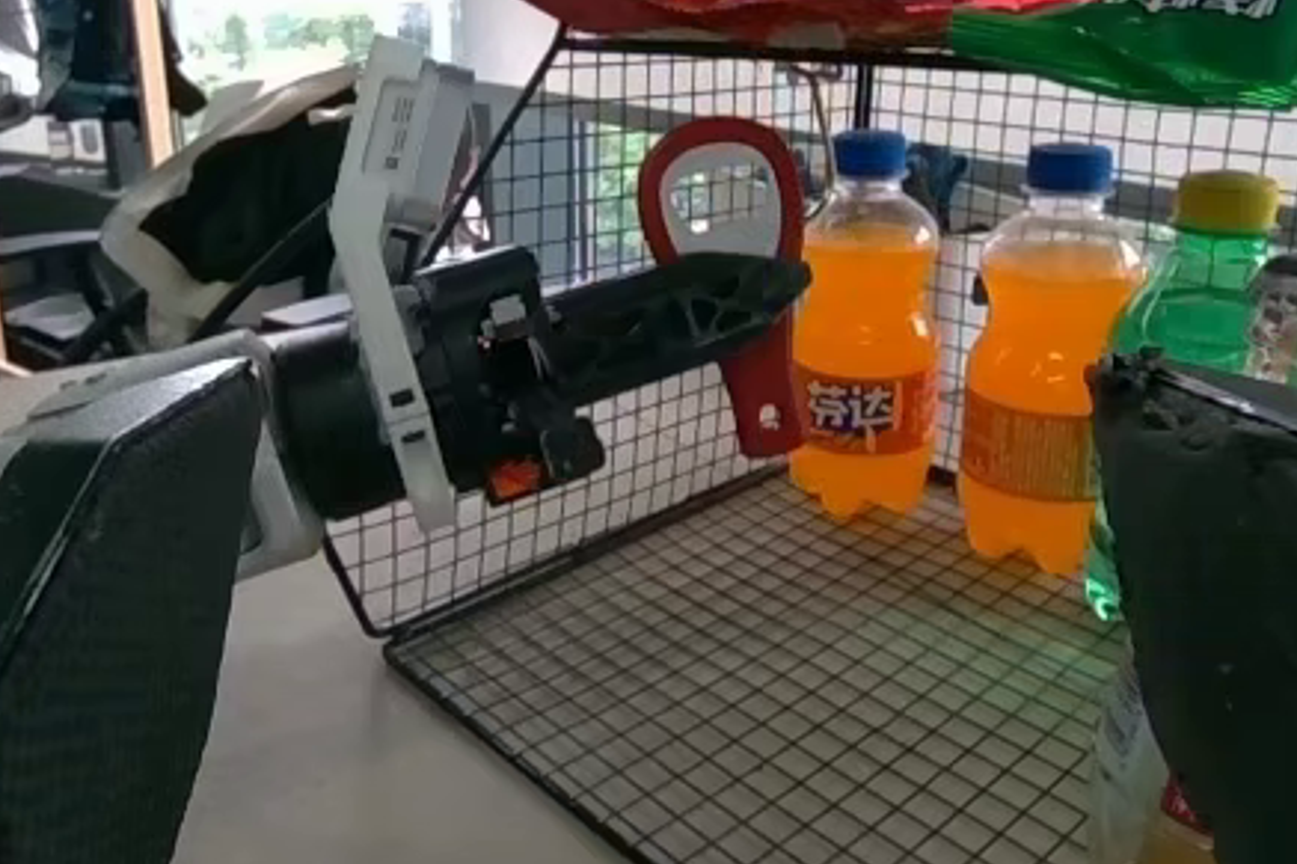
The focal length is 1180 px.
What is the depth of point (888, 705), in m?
0.366
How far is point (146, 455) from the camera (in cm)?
7.8
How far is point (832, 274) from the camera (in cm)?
46.9
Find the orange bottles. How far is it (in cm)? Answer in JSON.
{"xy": [865, 319], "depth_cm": 46.4}
